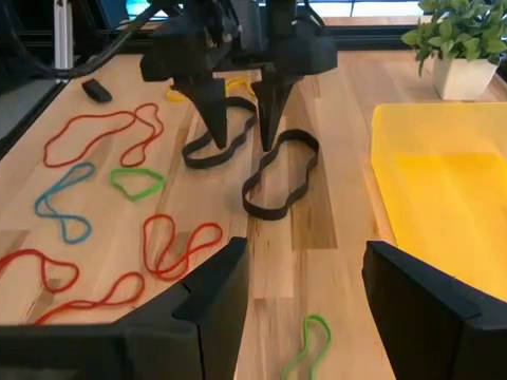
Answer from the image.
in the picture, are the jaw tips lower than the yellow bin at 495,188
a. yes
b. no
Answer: a.
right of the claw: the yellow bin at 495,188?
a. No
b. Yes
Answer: b.
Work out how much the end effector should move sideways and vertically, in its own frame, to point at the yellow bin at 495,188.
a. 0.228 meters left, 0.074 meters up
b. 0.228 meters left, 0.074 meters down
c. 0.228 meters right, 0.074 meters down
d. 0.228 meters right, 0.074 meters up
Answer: c.
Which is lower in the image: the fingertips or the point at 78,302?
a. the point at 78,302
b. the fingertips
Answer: a.
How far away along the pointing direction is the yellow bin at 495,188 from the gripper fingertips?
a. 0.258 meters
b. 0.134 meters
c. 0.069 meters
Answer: a.
